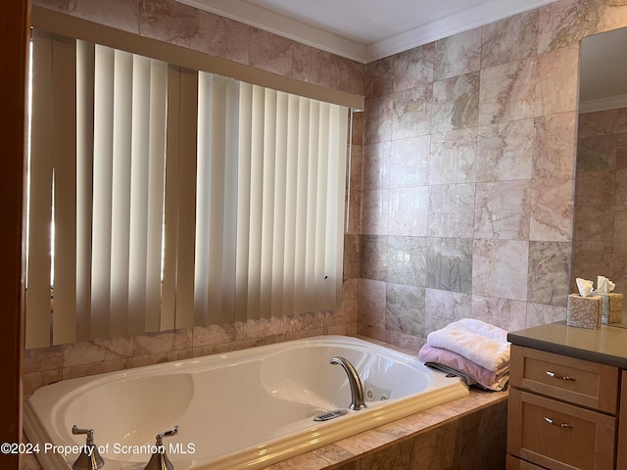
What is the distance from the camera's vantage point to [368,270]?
3139 millimetres

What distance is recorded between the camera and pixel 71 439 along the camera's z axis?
5.04 ft

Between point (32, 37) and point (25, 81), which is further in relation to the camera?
point (32, 37)

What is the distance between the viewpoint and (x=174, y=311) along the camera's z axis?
7.46 feet

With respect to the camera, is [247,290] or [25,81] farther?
[247,290]

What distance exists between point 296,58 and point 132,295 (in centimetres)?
169

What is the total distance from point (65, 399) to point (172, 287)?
0.67m

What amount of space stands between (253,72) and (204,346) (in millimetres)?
1508

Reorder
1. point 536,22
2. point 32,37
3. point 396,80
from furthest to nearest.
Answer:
1. point 396,80
2. point 536,22
3. point 32,37

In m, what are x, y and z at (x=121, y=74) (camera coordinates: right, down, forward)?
(-0.88, -0.74, 2.07)

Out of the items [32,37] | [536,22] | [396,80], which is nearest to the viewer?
[32,37]

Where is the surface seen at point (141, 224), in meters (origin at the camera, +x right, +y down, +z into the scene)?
(-0.82, -0.05, 2.14)

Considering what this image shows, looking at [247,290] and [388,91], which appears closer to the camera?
[247,290]

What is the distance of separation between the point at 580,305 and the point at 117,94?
2254 millimetres

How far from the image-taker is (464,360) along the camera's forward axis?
2156 mm

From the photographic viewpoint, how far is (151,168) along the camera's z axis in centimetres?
217

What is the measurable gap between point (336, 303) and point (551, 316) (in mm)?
1286

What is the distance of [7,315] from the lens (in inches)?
18.1

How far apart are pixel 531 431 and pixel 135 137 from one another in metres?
2.10

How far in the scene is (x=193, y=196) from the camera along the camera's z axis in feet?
7.49

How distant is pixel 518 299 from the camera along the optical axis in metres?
2.33

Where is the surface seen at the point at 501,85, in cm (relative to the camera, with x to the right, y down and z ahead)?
(100, -80, 240)

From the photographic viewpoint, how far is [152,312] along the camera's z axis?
86.8 inches
